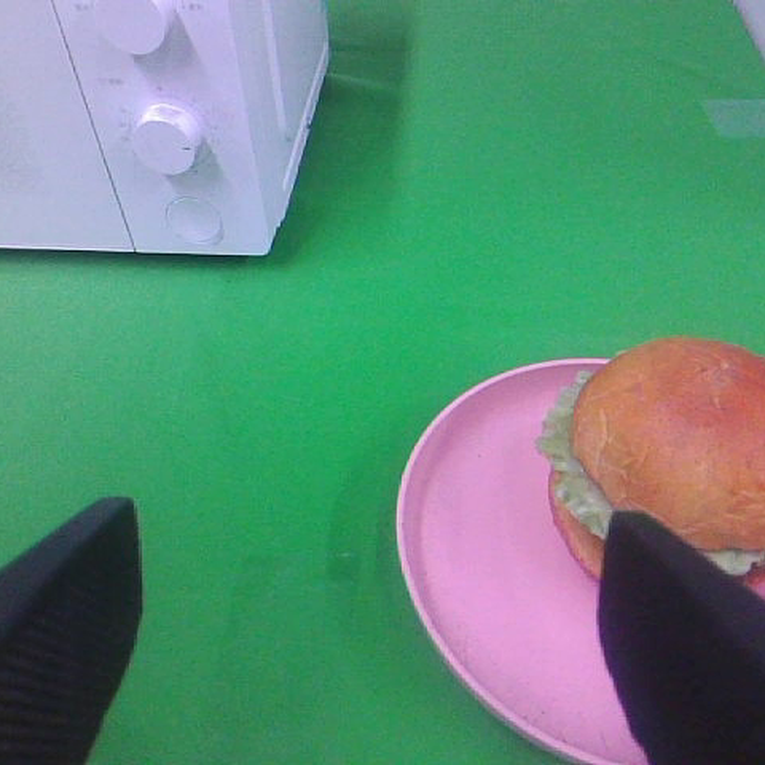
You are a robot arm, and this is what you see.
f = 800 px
[request] As seen from the camera, a string stretched from the burger to the gripper would run in which direction, right or left? Return JSON.
[reply] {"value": "left"}
[request] Hit the burger from its left side, as seen in the image: would it move toward the picture's middle? Return JSON.
[reply] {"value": "no"}
